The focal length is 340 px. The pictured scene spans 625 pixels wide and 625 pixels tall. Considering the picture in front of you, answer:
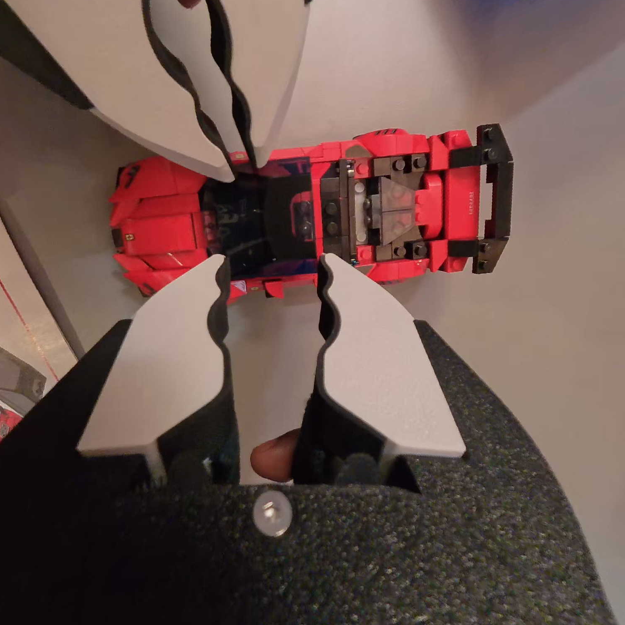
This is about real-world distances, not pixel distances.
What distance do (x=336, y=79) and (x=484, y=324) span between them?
6.53 inches

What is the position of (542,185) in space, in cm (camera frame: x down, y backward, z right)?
(-7.5, -20.3, 13.0)

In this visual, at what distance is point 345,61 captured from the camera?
0.158 metres

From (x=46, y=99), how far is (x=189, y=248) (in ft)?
0.314

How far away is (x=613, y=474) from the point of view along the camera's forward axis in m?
0.285

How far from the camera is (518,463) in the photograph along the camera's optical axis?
2.68 inches

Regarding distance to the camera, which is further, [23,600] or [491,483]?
[491,483]

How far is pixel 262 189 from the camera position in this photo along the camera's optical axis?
0.434 feet

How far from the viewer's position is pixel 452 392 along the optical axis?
80 millimetres

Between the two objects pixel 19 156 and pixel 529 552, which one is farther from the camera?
pixel 19 156

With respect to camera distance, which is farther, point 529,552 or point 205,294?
point 205,294

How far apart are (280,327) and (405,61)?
6.01 inches

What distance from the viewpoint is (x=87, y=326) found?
0.167 metres

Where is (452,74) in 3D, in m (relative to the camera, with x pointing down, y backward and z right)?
(-0.125, -0.172, 0.071)

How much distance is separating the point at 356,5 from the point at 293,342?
0.174 m

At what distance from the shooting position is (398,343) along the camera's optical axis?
3.54 inches

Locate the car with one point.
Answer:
(163, 227)

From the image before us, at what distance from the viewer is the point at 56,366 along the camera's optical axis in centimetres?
16.6

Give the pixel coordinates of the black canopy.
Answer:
(246,218)
